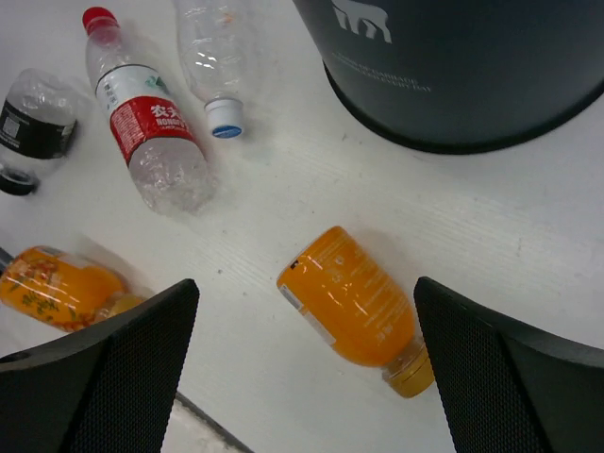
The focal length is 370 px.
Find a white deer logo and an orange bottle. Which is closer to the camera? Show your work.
White deer logo: pixel (376, 14), depth ≈ 15.0 cm
Orange bottle: pixel (349, 299), depth ≈ 23.3 cm
Compare the depths: 15.0 < 23.3
Closer to the camera: white deer logo
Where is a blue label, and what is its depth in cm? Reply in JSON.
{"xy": [225, 131], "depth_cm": 31.0}
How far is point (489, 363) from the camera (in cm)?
8.9
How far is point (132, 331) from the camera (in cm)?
9.4
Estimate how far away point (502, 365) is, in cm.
8.3
